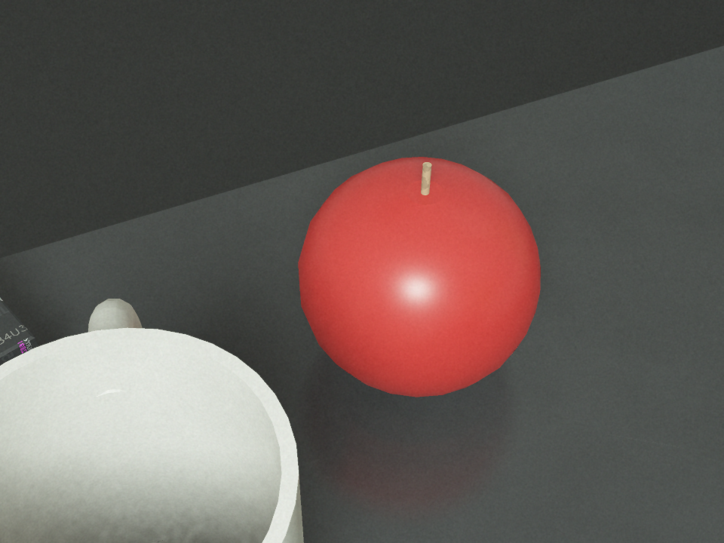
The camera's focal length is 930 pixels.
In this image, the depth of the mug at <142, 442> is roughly 210 mm.
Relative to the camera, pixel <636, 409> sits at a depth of 300 mm.
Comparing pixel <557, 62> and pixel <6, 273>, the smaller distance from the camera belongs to pixel <6, 273>.
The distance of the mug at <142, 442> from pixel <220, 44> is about 1637 mm.
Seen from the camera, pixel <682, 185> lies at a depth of 377 mm.
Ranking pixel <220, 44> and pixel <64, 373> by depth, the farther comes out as pixel <220, 44>.
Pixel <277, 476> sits 185 mm from the camera.
